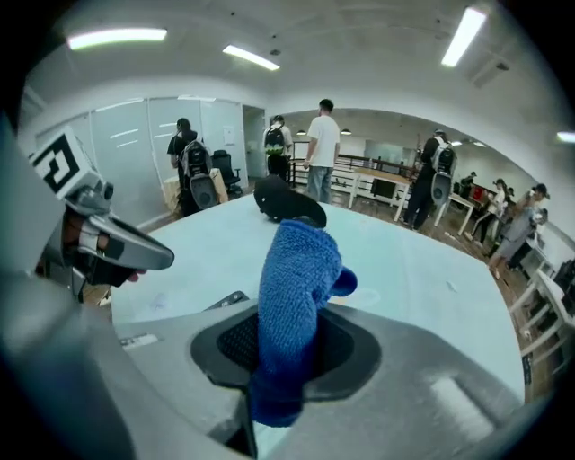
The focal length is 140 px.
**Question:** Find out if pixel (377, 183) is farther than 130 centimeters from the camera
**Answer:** Yep.

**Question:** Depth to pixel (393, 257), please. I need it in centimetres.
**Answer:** Approx. 30.6 centimeters.

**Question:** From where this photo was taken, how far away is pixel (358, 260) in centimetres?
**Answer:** Approx. 29.9 centimeters.

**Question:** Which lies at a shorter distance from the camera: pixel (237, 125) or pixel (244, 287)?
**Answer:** Pixel (244, 287).

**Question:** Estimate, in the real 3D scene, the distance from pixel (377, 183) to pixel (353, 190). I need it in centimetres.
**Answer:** Approx. 136.1 centimeters.

